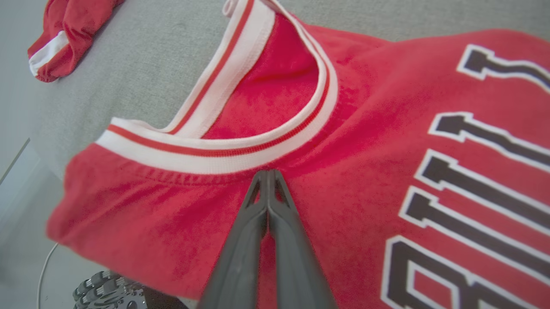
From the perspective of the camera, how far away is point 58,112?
27.3 cm

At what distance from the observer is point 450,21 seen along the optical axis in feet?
0.439

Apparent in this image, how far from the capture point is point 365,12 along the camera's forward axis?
15.5 centimetres

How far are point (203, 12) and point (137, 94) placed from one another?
4.26 inches

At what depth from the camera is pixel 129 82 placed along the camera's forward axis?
0.224 m

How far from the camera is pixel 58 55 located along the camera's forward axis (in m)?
0.272

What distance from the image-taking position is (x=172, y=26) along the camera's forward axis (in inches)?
8.83

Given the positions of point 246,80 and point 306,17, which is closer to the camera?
point 246,80

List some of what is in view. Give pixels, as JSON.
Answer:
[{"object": "neck band", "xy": [223, 150]}]

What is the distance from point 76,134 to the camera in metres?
0.244

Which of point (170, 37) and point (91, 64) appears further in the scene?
point (91, 64)

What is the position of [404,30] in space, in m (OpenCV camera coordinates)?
(0.089, -0.097, 0.141)

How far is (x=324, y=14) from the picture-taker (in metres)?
0.165

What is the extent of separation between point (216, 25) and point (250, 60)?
96 mm

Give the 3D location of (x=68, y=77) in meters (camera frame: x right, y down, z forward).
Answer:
(-0.297, -0.134, 0.287)

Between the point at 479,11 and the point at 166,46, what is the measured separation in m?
0.267

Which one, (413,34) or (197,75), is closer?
(413,34)

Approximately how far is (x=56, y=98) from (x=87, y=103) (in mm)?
93
